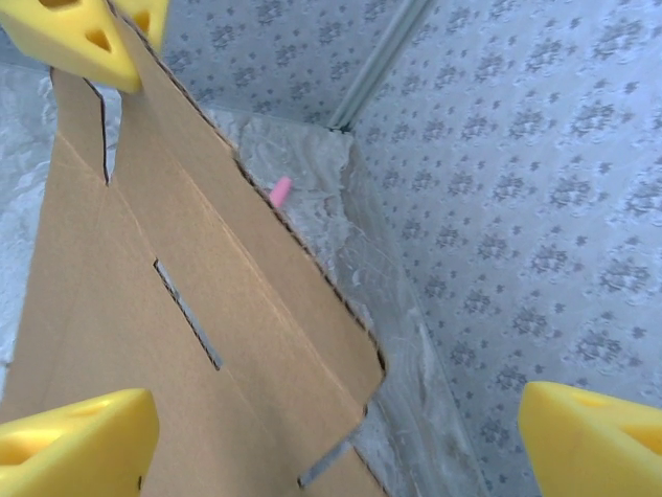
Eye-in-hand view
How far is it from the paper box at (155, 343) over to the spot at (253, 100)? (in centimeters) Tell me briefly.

70.7 cm

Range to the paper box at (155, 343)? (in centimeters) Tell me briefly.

Somewhere near 19.0 cm.

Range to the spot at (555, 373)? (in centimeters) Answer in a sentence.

It's roughly 50.5 cm from the lens.

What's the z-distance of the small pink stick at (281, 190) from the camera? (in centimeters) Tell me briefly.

Depth: 65.7 cm.

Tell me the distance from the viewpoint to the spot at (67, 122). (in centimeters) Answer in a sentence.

It's 20.5 cm away.

